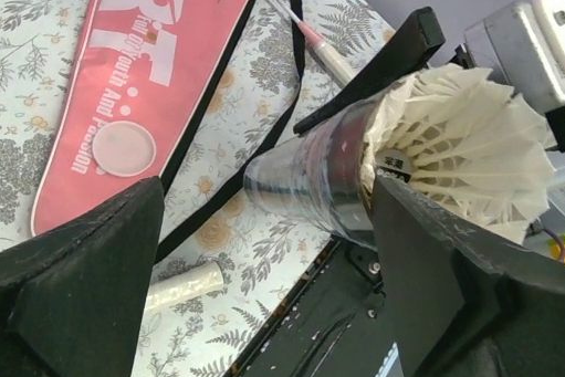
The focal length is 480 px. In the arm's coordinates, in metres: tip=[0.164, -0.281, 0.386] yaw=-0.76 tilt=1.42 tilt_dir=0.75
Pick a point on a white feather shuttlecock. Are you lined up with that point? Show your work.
White feather shuttlecock: pixel (456, 119)
Where the gripper would land if lowered vertically: (114, 332)
Gap right in the image ~ 0.062 m
Gap up in the image ~ 0.027 m
Image right, in the arm's axes = (cos(yaw), sin(yaw)) = (cos(-0.76), sin(-0.76)) = (0.725, -0.689)
Image up, in the arm's axes = (-sin(yaw), cos(yaw)) = (0.689, 0.725)
Move = gap right * image right + gap up * image up = 0.062 * (0.725, -0.689) + 0.027 * (0.689, 0.725) = (0.064, -0.023) m
New position = tip + move = (0.164, -0.281) + (0.064, -0.023) = (0.228, -0.304) m
Distance to move = sqrt(0.064**2 + (-0.023)**2) = 0.068 m
Lined up (within 0.02 m)? 0.068 >= 0.02, so no
